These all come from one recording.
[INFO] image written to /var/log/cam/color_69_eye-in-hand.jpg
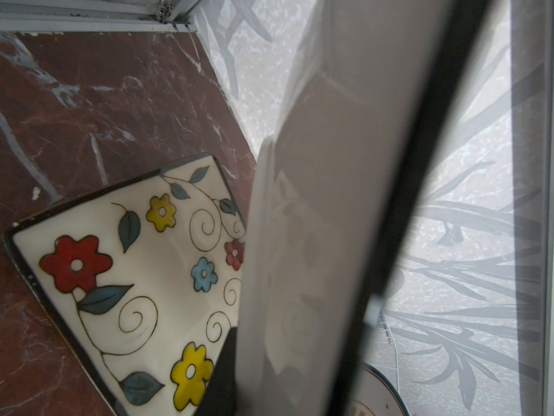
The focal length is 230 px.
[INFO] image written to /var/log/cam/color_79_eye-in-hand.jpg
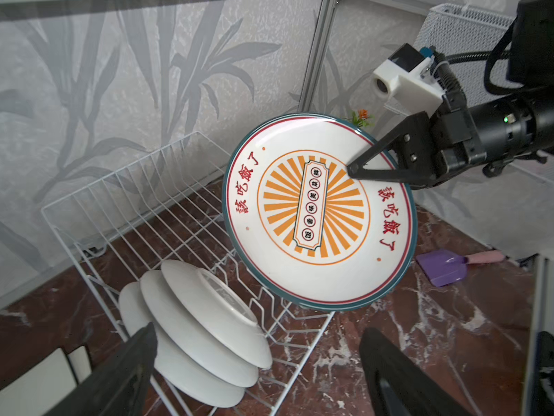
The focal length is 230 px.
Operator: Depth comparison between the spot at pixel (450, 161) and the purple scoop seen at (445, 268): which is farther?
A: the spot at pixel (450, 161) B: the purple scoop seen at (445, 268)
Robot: B: the purple scoop seen at (445, 268)
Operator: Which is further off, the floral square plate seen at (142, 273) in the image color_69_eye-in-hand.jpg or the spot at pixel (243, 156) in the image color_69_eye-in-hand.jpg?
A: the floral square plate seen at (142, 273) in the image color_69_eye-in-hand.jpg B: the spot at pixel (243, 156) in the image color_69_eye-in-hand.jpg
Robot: B: the spot at pixel (243, 156) in the image color_69_eye-in-hand.jpg
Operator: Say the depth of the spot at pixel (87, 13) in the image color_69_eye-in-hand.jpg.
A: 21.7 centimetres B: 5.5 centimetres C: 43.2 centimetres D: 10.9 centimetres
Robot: A: 21.7 centimetres
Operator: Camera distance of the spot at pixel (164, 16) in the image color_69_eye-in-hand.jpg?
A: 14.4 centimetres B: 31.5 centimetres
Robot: B: 31.5 centimetres
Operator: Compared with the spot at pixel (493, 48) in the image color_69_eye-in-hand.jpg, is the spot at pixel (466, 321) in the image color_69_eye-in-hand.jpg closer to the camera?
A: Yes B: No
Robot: B: No
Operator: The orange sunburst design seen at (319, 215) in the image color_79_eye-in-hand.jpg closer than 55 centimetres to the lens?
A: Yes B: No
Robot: A: Yes
